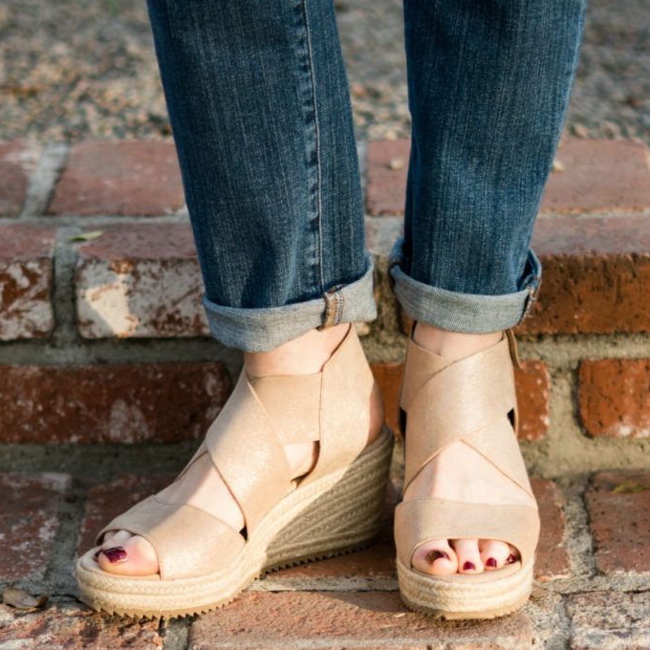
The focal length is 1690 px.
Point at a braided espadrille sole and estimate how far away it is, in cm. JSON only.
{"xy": [270, 544], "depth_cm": 106.2}
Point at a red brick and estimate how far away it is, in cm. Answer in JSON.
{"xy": [386, 554], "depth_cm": 109.5}
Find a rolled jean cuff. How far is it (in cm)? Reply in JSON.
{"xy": [292, 314], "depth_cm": 101.4}
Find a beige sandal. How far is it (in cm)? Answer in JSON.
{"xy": [261, 495], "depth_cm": 104.7}
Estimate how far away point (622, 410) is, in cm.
117.7
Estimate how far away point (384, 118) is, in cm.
144.0
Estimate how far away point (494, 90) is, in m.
0.963
